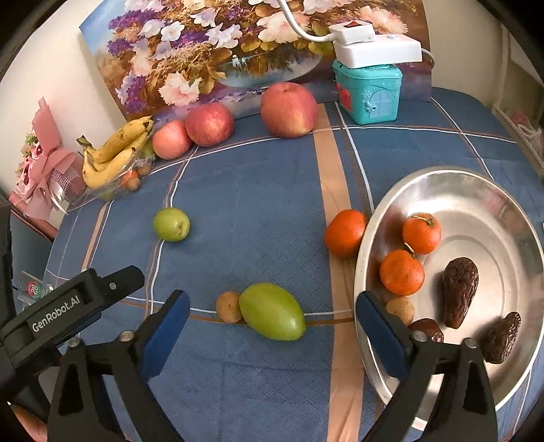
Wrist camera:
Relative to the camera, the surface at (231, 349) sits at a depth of 0.154 meters.
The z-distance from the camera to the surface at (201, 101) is 0.291 meters.
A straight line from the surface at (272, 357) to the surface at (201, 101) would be 0.375 meters long.
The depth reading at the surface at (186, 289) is 0.191 meters.
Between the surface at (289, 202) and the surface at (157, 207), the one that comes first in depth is the surface at (289, 202).
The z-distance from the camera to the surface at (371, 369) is 0.096 meters.
